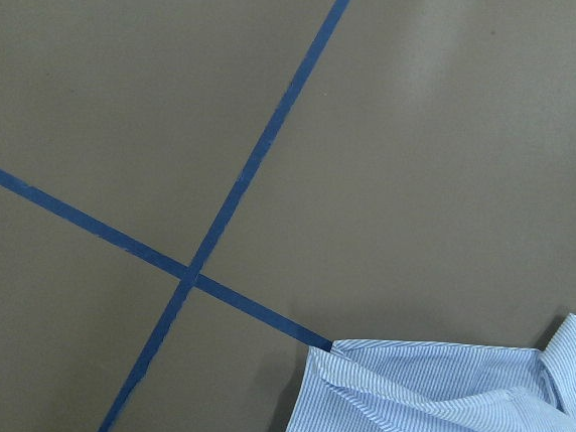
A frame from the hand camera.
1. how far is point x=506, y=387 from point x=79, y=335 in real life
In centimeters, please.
30.5 centimeters
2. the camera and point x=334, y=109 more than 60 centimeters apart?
no
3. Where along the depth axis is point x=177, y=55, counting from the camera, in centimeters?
36.3 centimeters
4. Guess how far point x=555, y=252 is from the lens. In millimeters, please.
354 millimeters
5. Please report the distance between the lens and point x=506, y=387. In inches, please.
13.1 inches
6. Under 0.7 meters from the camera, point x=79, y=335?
yes
